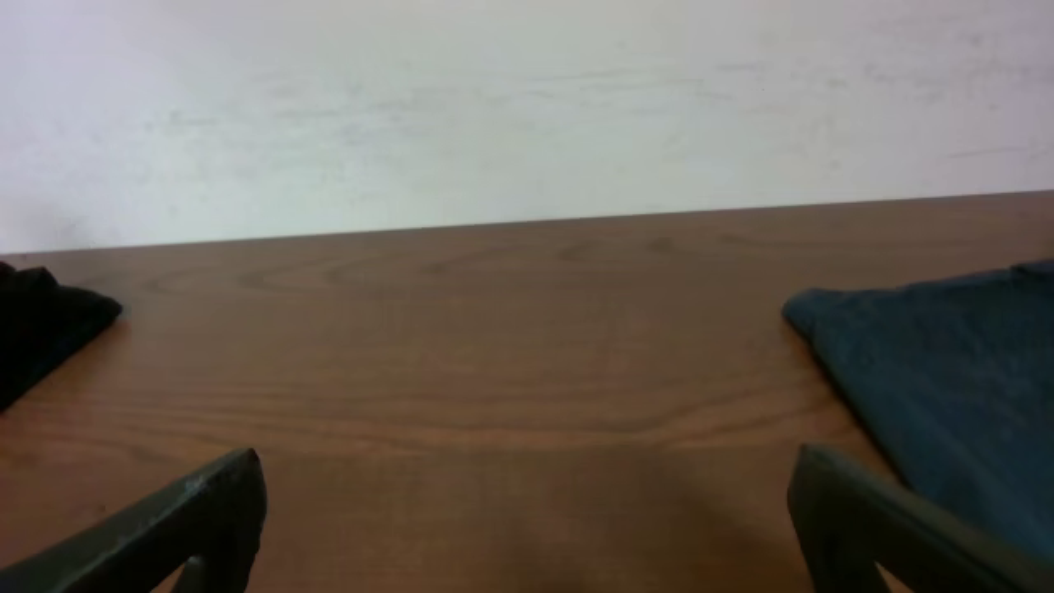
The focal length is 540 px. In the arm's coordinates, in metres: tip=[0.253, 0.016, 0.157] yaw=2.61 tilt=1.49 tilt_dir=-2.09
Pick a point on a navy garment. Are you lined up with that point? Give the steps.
Navy garment: pixel (931, 348)
Spot straight below the gripper: below the image
Offset right in the image ≈ 0.242 m
Offset up in the image ≈ 0.211 m
Image right, in the arm's axes = (cos(yaw), sin(yaw)) = (cos(2.61), sin(2.61)) = (-0.862, 0.507)
Image up, in the arm's axes = (-sin(yaw), cos(yaw)) = (-0.507, -0.862)
Move = offset right × image right + offset up × image up = 0.242 × (-0.862, 0.507) + 0.211 × (-0.507, -0.862) = (-0.316, -0.059) m
New position = tip + move = (0.253, 0.016) + (-0.316, -0.059) = (-0.063, -0.043) m
Length of the move = √((-0.316)² + (-0.059)²) = 0.321 m
Lined up (within 0.02 m)? 0.321 ≥ 0.02, so no
